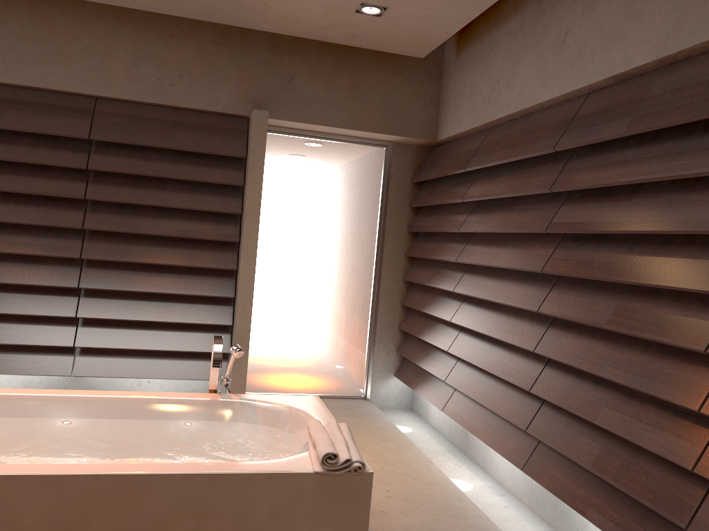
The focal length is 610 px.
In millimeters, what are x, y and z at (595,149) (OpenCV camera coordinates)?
(1060, -510, 2698)

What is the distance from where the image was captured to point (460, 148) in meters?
4.14

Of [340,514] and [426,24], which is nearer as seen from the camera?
[340,514]

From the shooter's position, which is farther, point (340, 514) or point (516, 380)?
point (516, 380)

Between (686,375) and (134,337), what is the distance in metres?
3.23

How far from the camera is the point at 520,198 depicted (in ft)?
10.9

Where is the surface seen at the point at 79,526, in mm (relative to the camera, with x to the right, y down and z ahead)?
(-758, 720, 1691)

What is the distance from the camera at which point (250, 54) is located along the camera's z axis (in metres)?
4.15

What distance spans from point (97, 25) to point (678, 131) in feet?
11.3

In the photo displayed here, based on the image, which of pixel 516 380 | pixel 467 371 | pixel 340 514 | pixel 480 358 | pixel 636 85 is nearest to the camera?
pixel 340 514

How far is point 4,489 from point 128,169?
2644mm

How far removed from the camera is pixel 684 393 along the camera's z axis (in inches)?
79.1

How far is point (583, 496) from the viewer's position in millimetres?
2488

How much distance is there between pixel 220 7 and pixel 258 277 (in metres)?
1.86

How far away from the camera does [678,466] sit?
2.09 meters

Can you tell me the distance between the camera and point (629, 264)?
2338 mm

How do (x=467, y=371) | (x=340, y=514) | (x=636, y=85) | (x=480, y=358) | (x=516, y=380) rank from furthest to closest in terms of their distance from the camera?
(x=467, y=371) → (x=480, y=358) → (x=516, y=380) → (x=636, y=85) → (x=340, y=514)

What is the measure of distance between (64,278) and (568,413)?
3.08m

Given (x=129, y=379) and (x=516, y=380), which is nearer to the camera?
(x=516, y=380)

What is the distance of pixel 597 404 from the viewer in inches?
96.6

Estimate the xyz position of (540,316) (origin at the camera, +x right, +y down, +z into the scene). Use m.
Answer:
(0.91, 0.25, 3.00)

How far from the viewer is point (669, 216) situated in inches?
84.6

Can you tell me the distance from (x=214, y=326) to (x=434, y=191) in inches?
71.3
